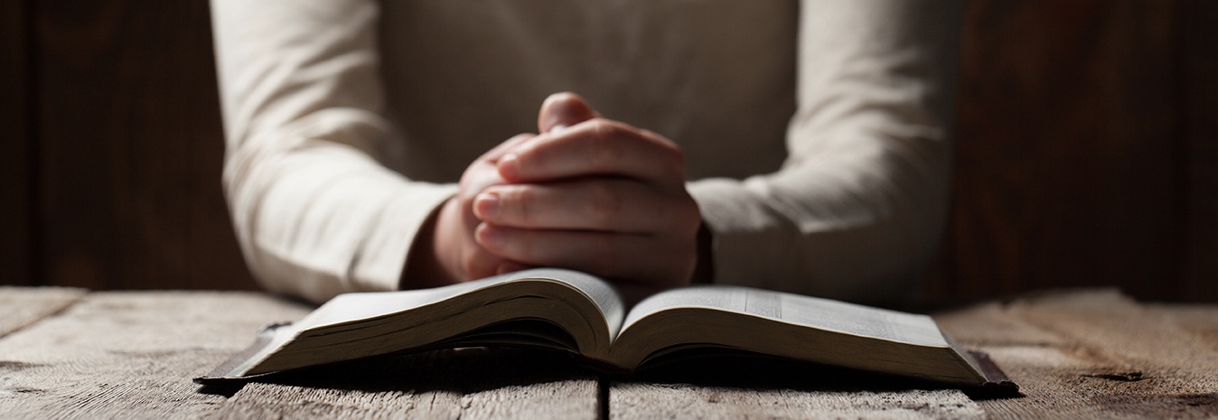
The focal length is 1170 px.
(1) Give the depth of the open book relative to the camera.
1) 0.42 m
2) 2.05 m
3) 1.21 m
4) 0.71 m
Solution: 1
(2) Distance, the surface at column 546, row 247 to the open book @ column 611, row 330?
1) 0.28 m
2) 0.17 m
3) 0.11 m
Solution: 3
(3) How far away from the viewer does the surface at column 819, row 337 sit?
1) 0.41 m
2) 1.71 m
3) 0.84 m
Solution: 1
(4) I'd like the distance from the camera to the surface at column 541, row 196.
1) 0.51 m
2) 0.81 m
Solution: 1
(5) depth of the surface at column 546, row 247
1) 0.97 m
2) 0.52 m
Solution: 2
